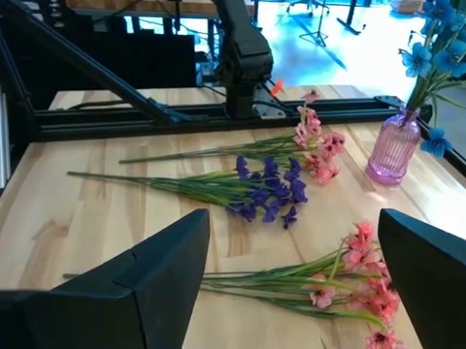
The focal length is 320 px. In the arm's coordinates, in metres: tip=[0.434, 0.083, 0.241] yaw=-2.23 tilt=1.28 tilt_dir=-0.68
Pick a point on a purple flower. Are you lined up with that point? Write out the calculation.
Purple flower: pixel (289, 218)
Going straight down, the gripper lands: below the image
Error right in the image ~ 0.028 m
Error up in the image ~ 0.230 m
Image right, in the arm's axes = (cos(yaw), sin(yaw)) = (cos(-2.23), sin(-2.23)) = (-0.612, -0.790)
Image up, in the arm's axes = (-sin(yaw), cos(yaw)) = (0.790, -0.612)
Move = error right * image right + error up * image up = 0.028 * (-0.612, -0.790) + 0.230 * (0.790, -0.612) = (0.165, -0.163) m
Target = tip + move = (0.434, 0.083) + (0.165, -0.163) = (0.599, -0.080) m
Distance to move = sqrt(0.165**2 + (-0.163)**2) = 0.232 m
Lined up (within 0.02 m)? 0.232 >= 0.02, so no
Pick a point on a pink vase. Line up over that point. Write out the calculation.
Pink vase: pixel (397, 141)
Going straight down, the gripper lands: below the image
Error right in the image ~ 0.191 m
Error up in the image ~ 0.336 m
Image right, in the arm's axes = (cos(yaw), sin(yaw)) = (cos(-2.23), sin(-2.23)) = (-0.612, -0.790)
Image up, in the arm's axes = (-sin(yaw), cos(yaw)) = (0.790, -0.612)
Move = error right * image right + error up * image up = 0.191 * (-0.612, -0.790) + 0.336 * (0.790, -0.612) = (0.149, -0.357) m
Target = tip + move = (0.434, 0.083) + (0.149, -0.357) = (0.583, -0.274) m
Distance to move = sqrt(0.149**2 + (-0.357)**2) = 0.387 m
Lined up to begin with (within 0.02 m)? 0.387 >= 0.02, so no
